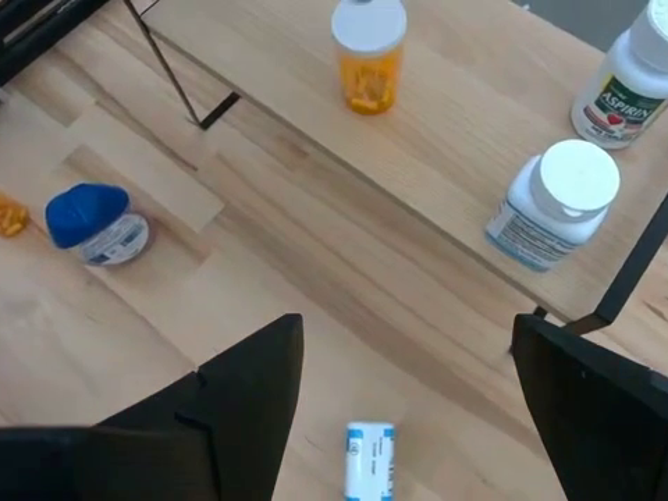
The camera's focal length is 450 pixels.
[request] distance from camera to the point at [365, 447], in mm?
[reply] 342 mm
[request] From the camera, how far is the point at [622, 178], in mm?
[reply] 296 mm
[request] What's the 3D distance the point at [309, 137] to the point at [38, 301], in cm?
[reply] 32.4 cm
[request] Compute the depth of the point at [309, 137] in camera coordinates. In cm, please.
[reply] 32.7 cm
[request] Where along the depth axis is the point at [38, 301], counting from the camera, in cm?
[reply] 45.7 cm
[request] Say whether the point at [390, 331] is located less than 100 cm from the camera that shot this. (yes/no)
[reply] yes
